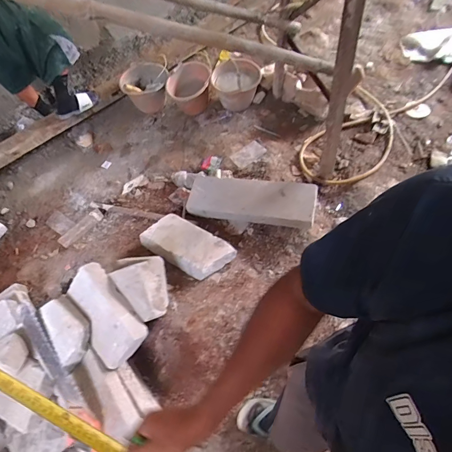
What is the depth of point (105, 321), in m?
1.192
